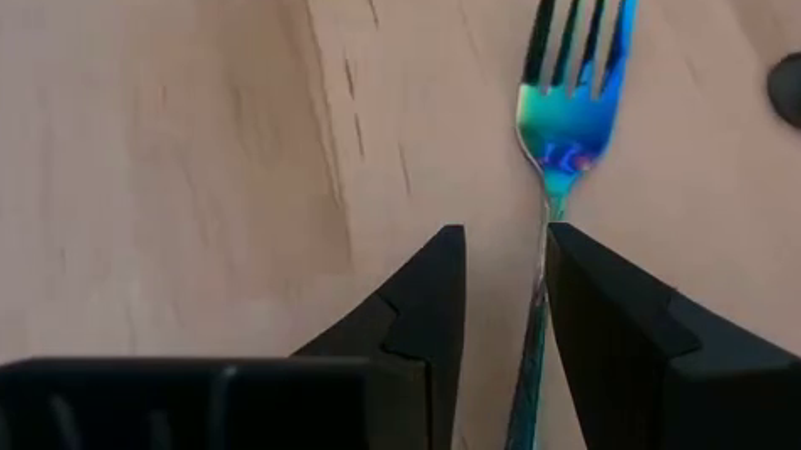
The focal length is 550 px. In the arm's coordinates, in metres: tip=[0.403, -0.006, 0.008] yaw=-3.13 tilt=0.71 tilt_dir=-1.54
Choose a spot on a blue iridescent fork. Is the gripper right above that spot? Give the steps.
Blue iridescent fork: at (567, 113)
Spot straight below the gripper: (507, 256)
Gap right in the picture ≈ 0.014 m
Gap up in the picture ≈ 0.034 m
Picture right, in the arm's axes = (cos(yaw), sin(yaw)) = (cos(-3.13), sin(-3.13)) = (-1.000, -0.012)
Picture up, in the arm's axes = (-sin(yaw), cos(yaw)) = (0.012, -1.000)
Move = gap right × picture right + gap up × picture up = 0.014 × (-1.000, -0.012) + 0.034 × (0.012, -1.000) = (-0.014, -0.034) m
New position = tip + move = (0.403, -0.006) + (-0.014, -0.034) = (0.389, -0.040) m
Distance to move = √((-0.014)² + (-0.034)²) = 0.037 m
Lined up (within 0.02 m)? 0.037 ≥ 0.02, so no
